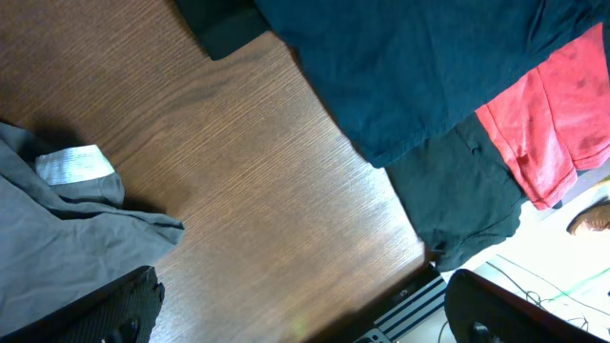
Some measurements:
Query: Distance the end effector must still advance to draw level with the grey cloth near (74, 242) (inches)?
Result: Approximately 5.3 in.
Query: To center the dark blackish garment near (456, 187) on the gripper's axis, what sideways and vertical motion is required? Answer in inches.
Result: Aligning the claw with the dark blackish garment near (456, 187) in the gripper's own frame takes 6.5 in to the right and 3.3 in down.
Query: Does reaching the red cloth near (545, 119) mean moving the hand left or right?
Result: Right, that's it.
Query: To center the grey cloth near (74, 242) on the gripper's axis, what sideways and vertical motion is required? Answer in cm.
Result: The alignment correction needed for the grey cloth near (74, 242) in gripper coordinates is 19.0 cm to the left and 8.9 cm down.
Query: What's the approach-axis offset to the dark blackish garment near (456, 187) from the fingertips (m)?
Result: 0.227 m from the fingertips.
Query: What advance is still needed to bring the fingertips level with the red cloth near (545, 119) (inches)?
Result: 9.4 in.
